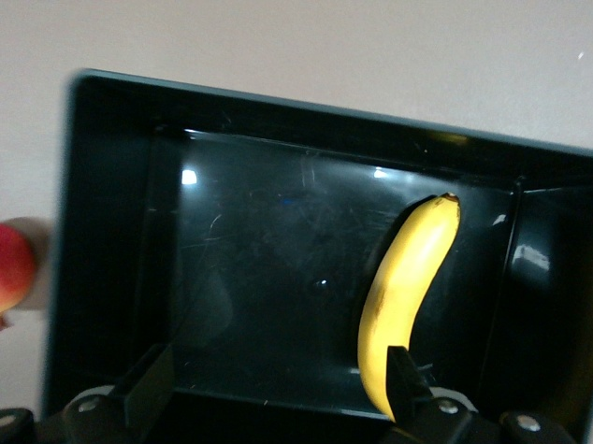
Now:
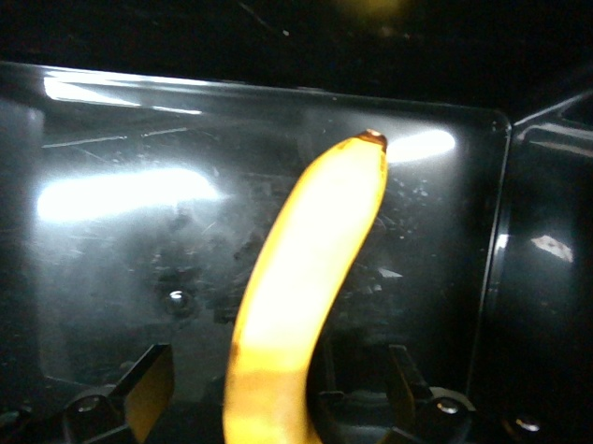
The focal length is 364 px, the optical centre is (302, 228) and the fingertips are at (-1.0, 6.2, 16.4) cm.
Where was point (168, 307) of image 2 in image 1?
[315, 289]
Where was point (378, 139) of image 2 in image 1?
[454, 199]
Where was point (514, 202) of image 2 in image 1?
[522, 233]
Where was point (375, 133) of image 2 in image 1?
[451, 194]
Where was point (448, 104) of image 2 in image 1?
[489, 177]
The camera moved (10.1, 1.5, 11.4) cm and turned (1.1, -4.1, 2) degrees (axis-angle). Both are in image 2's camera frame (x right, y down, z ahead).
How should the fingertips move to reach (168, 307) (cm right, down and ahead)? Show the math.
Same point in image 1: (315, 289)
Lens distortion: small
With the camera's turn undone = (315, 289) rotated by (-1.1, 4.1, -2) degrees = (344, 296)
Disparity in x = 344 − 168 = 176 px
Pixels from centre = 344 − 302 = 42 px
Depth = (focal length × move right − pixels from centre × move ahead) / disparity = (364 × 10.1 − 42 × 11.4) / 176 = (3676.4 − 478.8) / 176 = 3197.6 / 176 = 18.2 cm
Right of the camera = (x − centre x) × depth / focal length = (168 − 302) × 18.2 / 364 = -6.7 cm
Down from the camera = (y − centre y) × depth / focal length = (307 − 228) × 18.2 / 364 = 3.9 cm
Offset = (right, down, depth) − fingertips = (-6.7, 3.9, 18.2) − (-1.0, 6.2, 16.4) = (-5.7, -2.3, 1.8) cm
Would closing now pinch that exact spot? no
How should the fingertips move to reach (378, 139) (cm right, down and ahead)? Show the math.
Same point in image 1: (454, 199)
Lens distortion: small
With the camera's turn undone = (454, 199) rotated by (-1.1, 4.1, -2) degrees = (484, 199)
Disparity in x = 484 − 378 = 106 px
Pixels from centre = 484 − 302 = 182 px
Depth = (focal length × move right − pixels from centre × move ahead) / disparity = (364 × 10.1 − 182 × 11.4) / 106 = (3676.4 − 2074.8) / 106 = 1601.6 / 106 = 15.1 cm
Right of the camera = (x − centre x) × depth / focal length = (378 − 302) × 15.1 / 364 = 3.2 cm
Down from the camera = (y − centre y) × depth / focal length = (139 − 228) × 15.1 / 364 = -3.7 cm
Offset = (right, down, depth) − fingertips = (3.2, -3.7, 15.1) − (-1.0, 6.2, 16.4) = (4.2, -9.9, -1.3) cm
Would closing now pinch that exact spot? no
